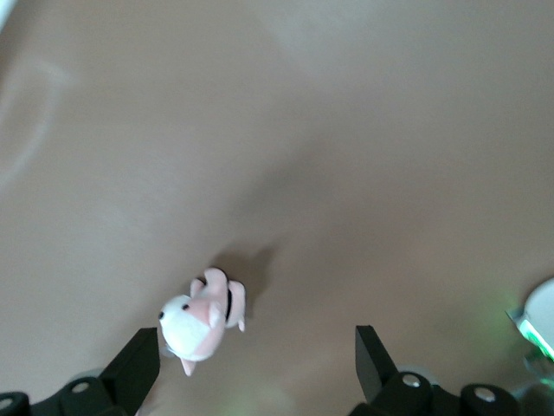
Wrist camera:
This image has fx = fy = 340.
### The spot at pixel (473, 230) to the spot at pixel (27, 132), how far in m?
0.808 meters

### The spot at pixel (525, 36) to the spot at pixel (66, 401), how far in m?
0.622 meters

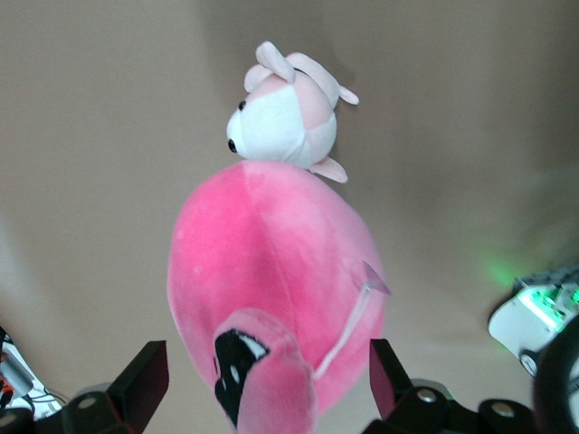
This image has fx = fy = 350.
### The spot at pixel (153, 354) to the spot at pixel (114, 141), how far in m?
0.413 meters

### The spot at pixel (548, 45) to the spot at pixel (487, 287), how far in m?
0.446 meters

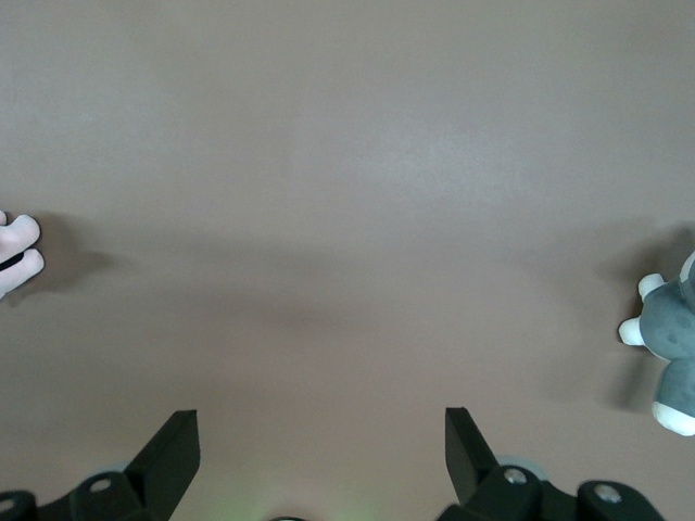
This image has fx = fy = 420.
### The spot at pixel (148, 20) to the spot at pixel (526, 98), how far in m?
0.540 meters

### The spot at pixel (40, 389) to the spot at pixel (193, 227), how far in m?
0.373 meters

